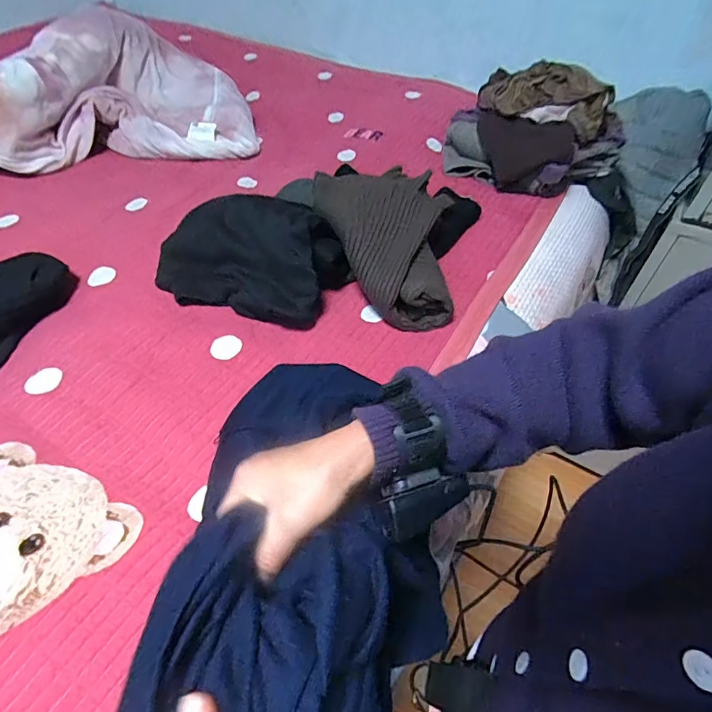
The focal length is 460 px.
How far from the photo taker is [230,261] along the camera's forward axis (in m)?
0.701

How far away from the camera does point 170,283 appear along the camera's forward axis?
27.57 inches

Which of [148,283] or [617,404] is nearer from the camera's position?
[617,404]

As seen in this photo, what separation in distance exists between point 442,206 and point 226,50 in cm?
106.5

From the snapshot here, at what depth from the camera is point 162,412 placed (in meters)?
0.583

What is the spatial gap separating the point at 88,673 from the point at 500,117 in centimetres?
107.4

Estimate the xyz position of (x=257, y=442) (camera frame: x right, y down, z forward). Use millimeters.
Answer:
(-113, 99, 521)

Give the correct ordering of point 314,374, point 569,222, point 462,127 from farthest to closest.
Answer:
1. point 462,127
2. point 569,222
3. point 314,374

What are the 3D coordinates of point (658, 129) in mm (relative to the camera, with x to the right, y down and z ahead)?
(623, -467, 944)

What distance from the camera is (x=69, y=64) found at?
94.3cm

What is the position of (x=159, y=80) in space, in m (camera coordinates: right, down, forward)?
(-0.483, -0.675, 1.123)

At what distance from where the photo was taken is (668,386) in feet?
0.883

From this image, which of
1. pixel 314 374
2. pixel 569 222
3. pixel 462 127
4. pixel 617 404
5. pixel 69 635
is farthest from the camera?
pixel 462 127

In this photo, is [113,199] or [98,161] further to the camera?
[98,161]

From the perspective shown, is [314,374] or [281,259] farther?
[281,259]

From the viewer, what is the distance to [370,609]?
29.1 cm

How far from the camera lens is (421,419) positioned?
1.012ft

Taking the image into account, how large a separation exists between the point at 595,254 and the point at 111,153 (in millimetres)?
1084

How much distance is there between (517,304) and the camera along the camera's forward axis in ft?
2.458

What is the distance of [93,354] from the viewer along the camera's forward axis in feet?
2.048

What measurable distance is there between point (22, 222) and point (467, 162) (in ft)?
2.936

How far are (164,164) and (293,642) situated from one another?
3.427 feet

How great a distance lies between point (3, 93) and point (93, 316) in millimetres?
567
